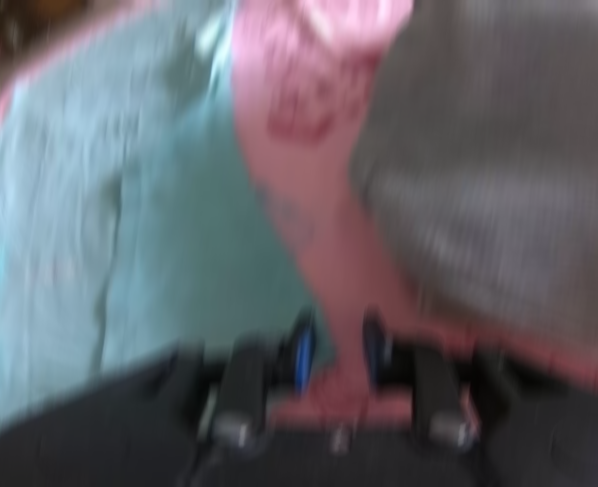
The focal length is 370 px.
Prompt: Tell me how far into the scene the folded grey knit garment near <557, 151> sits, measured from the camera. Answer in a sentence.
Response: It's 10.9cm away.

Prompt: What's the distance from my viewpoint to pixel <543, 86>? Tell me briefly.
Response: 11.2cm from the camera.

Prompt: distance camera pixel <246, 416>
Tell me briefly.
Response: Approximately 6.3cm.

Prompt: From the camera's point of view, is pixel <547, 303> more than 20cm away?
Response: No.

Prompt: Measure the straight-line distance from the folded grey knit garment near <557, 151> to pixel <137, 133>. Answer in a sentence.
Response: They're about 28.3cm apart.

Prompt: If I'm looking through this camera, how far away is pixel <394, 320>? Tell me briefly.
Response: Estimated at 16.7cm.

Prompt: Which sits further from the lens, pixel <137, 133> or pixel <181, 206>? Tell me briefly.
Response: pixel <137, 133>

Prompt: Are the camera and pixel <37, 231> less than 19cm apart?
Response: No.

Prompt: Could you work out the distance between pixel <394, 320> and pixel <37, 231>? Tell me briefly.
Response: Roughly 29.0cm in a straight line.

